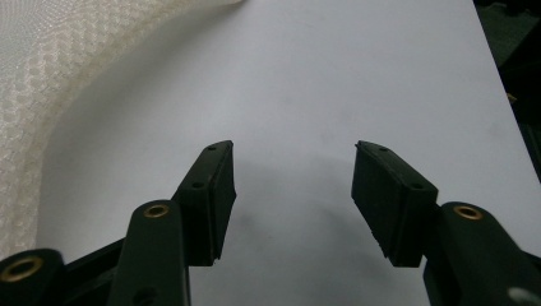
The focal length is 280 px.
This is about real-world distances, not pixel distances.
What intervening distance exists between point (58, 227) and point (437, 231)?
13.4cm

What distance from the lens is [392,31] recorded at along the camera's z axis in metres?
0.20

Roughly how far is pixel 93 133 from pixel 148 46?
71 mm

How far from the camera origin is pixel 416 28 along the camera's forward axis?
0.21 m

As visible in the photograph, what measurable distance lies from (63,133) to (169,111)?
0.05m

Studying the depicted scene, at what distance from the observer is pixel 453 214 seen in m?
0.06

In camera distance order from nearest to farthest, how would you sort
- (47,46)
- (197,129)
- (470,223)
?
(470,223) < (47,46) < (197,129)

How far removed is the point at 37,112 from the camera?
0.309 feet

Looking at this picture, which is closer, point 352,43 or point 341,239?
point 341,239

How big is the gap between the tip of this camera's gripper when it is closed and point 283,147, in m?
0.03

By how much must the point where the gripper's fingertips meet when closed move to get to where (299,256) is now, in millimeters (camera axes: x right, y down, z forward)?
(3, 35, -2)

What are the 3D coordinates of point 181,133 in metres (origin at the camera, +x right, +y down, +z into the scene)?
(-0.045, -0.010, 0.142)

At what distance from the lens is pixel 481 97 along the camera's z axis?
0.17m

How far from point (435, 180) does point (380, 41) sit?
4.40 inches

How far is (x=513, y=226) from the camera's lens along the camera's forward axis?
12.2 centimetres

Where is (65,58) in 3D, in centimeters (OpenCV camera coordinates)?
(-7.7, -3.6, 10.4)

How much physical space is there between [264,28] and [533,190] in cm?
18.0

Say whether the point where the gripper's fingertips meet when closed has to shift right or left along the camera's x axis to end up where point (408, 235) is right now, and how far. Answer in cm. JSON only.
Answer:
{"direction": "right", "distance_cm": 2.7}

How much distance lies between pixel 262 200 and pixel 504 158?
0.13 metres

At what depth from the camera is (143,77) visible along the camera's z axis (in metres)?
0.16

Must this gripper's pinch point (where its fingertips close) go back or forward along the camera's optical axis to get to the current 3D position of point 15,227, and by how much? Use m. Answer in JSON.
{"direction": "back", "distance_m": 0.027}

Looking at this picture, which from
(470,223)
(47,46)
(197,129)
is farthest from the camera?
(197,129)

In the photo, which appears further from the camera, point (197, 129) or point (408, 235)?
point (197, 129)

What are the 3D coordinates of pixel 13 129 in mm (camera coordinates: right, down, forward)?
(-82, -7, 88)

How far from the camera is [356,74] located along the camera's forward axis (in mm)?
174

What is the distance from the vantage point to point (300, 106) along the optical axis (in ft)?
0.51
